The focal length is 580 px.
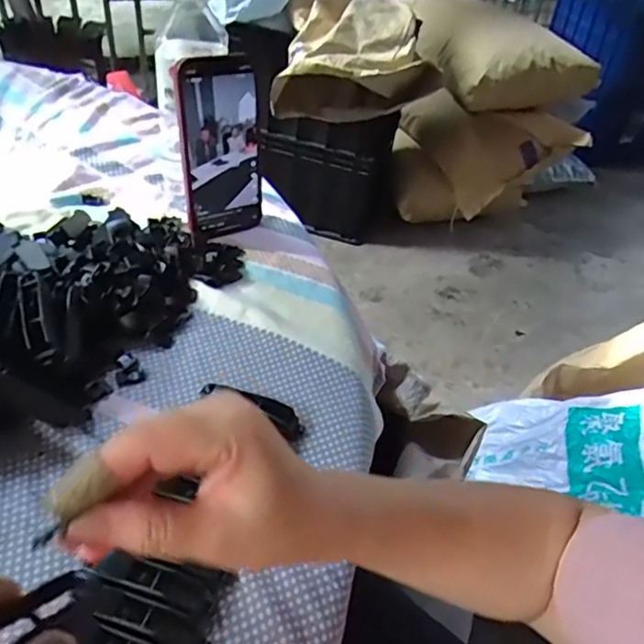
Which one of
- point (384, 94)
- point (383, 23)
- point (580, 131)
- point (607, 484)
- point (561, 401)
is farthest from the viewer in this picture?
point (580, 131)

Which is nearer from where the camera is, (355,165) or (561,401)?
(561,401)

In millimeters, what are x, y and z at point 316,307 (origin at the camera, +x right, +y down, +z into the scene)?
(-5, -12, 505)

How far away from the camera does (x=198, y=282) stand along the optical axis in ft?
1.652

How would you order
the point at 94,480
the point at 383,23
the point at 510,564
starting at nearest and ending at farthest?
the point at 94,480 → the point at 510,564 → the point at 383,23

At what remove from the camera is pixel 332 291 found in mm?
527

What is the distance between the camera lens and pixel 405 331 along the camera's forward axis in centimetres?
165.2

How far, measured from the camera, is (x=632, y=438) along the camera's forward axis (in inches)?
36.36

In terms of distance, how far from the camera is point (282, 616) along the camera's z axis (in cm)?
31.5

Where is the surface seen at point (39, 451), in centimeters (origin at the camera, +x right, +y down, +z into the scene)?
(-18.1, 8.3, 37.3)

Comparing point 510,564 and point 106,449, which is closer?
point 106,449

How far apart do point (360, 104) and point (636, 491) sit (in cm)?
118.8

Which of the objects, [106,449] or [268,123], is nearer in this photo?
[106,449]

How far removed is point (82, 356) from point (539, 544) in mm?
328

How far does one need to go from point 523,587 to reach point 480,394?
1261mm

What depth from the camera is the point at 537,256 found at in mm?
2089

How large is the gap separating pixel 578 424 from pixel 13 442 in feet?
2.982

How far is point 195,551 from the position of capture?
222mm

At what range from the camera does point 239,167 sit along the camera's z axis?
21.71 inches

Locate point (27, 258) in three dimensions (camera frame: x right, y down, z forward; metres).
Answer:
(-0.242, -0.052, 0.479)

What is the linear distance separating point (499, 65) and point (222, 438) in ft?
6.415

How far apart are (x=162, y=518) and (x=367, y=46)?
1.555 metres

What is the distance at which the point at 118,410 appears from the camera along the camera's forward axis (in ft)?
1.325
